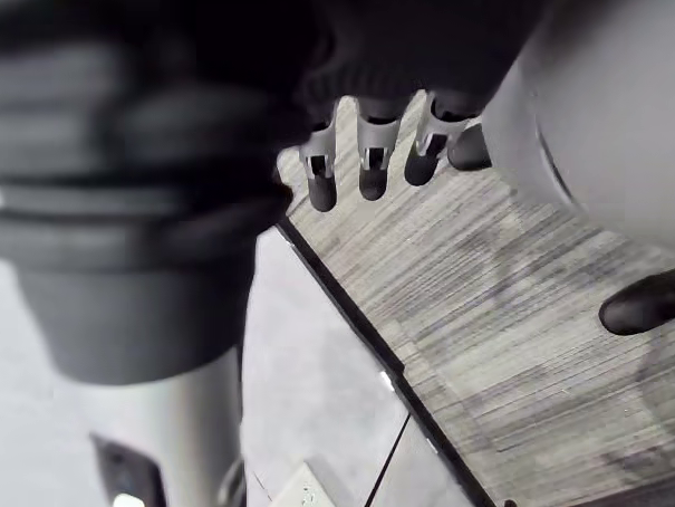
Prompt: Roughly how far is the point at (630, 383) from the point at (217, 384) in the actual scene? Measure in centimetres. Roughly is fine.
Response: 71 centimetres

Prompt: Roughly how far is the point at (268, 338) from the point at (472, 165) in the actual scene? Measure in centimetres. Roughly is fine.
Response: 45 centimetres

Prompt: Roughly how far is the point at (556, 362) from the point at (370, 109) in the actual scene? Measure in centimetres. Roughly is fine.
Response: 64 centimetres

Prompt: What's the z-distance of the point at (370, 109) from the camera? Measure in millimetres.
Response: 112 millimetres

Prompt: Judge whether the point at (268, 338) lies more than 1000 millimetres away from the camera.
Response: Nope

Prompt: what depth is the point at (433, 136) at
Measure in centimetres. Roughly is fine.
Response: 14 centimetres

